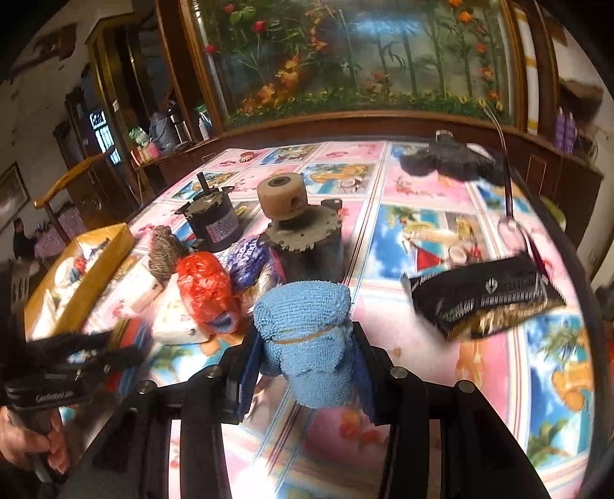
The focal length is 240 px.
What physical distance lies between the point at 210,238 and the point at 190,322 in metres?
0.120

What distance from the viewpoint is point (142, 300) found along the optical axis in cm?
22.3

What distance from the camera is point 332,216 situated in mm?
182

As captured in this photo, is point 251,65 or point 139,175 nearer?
point 251,65

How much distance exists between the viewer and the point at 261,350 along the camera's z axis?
10.2cm

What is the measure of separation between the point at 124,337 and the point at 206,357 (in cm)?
9.4

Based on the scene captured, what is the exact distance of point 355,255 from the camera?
0.223 m

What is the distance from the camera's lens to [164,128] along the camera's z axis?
132.4 cm

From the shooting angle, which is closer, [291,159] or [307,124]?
[291,159]

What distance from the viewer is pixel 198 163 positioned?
1.422m

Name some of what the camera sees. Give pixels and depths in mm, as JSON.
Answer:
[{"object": "black snack packet", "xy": [484, 296], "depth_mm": 126}, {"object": "rolled blue towel", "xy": [307, 346], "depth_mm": 92}, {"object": "dark cloth", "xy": [445, 157], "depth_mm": 301}]

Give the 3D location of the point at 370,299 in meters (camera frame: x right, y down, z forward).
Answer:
(0.054, 0.028, 0.183)

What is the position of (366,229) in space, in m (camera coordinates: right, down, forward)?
(0.069, -0.039, 0.249)

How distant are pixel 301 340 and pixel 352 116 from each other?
1.220 metres

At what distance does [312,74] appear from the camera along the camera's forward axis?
96.5 centimetres

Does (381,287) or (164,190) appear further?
(164,190)

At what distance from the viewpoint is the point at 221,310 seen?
0.515ft
